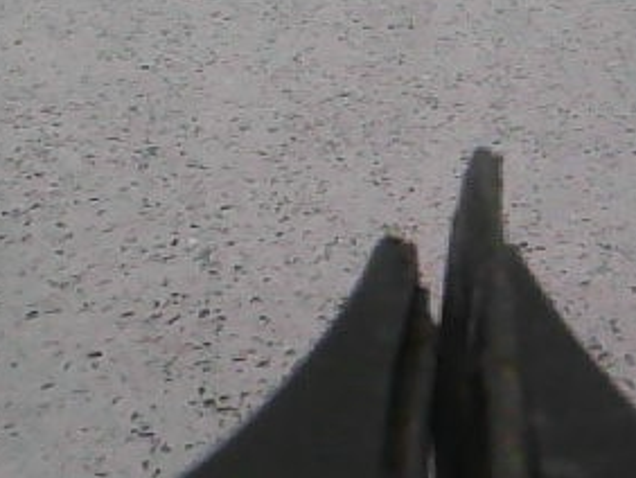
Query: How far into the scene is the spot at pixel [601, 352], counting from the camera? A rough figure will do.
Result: 24 cm
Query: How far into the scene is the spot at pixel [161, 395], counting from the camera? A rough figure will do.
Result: 24 cm
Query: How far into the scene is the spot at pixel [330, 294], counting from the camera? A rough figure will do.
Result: 26 cm
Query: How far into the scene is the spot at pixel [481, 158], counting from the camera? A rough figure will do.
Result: 14 cm
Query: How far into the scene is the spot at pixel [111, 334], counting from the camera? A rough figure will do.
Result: 25 cm
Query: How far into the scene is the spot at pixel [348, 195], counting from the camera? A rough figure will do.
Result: 30 cm
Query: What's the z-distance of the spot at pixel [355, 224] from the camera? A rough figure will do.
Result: 29 cm
